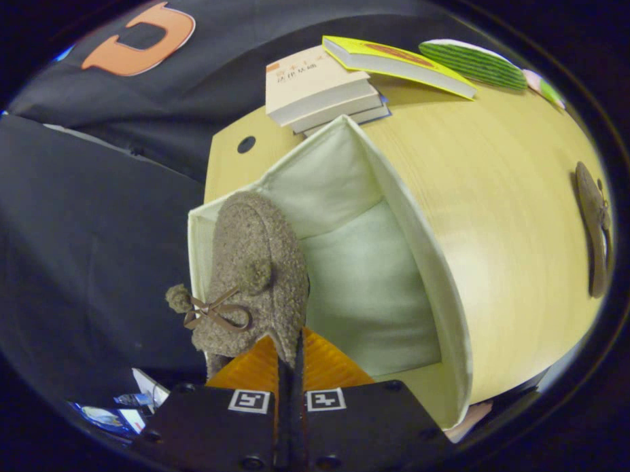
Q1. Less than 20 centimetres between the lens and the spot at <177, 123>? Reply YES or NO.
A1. NO

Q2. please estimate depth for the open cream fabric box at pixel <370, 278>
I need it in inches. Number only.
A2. 11

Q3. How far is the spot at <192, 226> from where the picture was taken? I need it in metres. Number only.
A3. 0.20

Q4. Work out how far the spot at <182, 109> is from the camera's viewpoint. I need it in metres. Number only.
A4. 0.48

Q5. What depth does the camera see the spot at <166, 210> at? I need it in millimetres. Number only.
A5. 719

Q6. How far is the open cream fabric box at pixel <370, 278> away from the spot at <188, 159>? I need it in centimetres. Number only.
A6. 82

